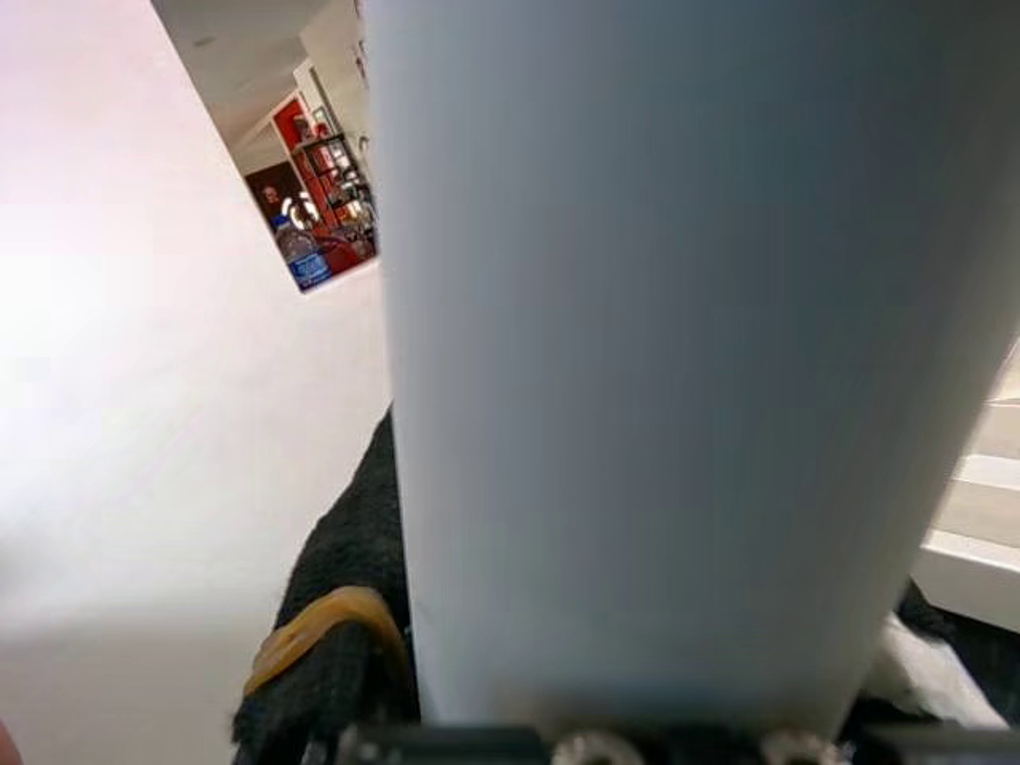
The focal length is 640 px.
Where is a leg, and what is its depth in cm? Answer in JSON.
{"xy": [670, 351], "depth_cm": 4.8}
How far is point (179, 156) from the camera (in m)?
0.784
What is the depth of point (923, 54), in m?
0.041
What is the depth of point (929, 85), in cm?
4.1
